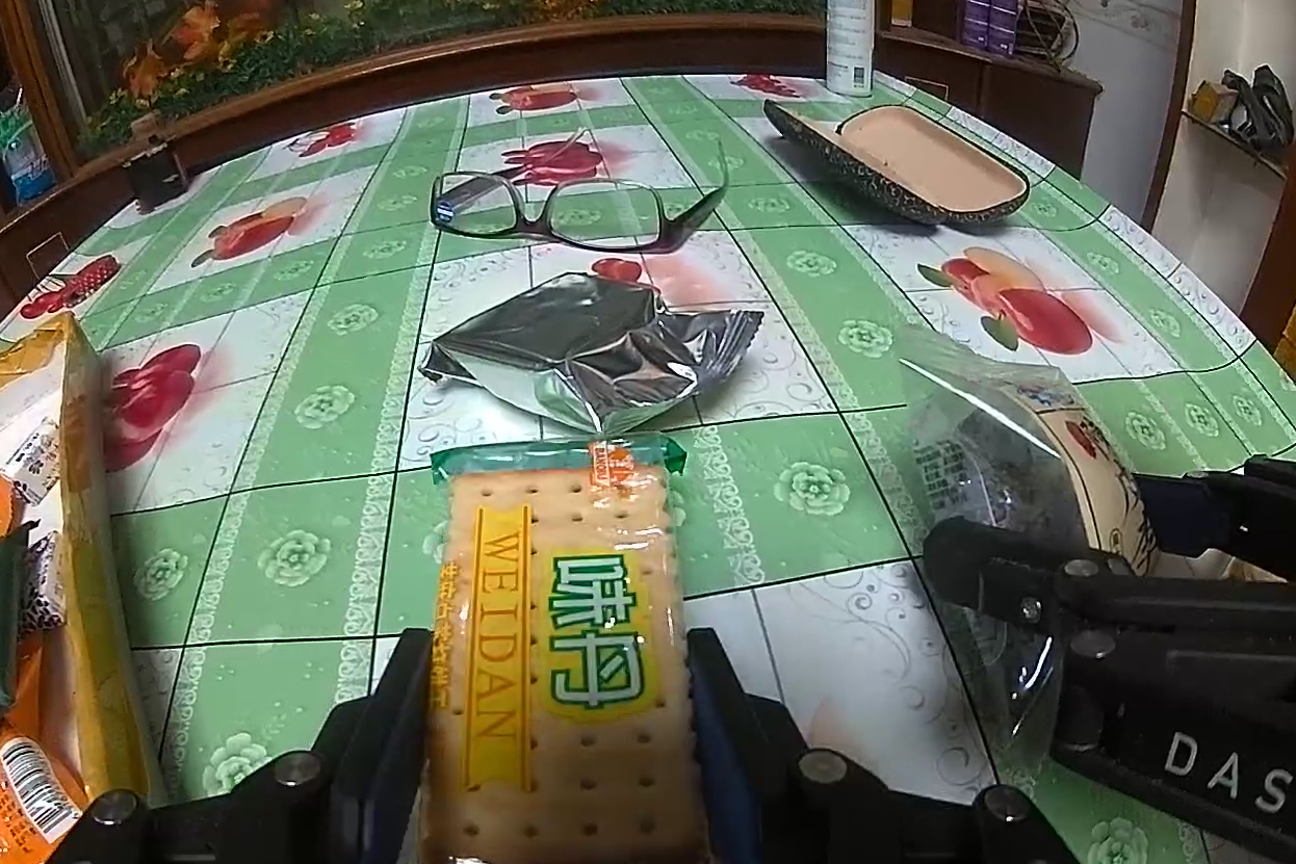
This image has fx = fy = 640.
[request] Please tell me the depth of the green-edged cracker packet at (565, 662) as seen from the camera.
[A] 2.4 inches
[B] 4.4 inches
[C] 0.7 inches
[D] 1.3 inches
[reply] [B] 4.4 inches
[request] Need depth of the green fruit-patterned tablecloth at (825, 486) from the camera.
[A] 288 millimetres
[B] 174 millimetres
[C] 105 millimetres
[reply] [B] 174 millimetres
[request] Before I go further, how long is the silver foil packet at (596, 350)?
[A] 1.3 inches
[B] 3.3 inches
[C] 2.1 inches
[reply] [B] 3.3 inches
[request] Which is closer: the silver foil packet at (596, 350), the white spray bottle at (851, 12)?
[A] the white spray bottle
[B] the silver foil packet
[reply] [B] the silver foil packet
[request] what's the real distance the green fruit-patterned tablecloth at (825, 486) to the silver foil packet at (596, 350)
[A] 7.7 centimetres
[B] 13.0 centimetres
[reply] [A] 7.7 centimetres
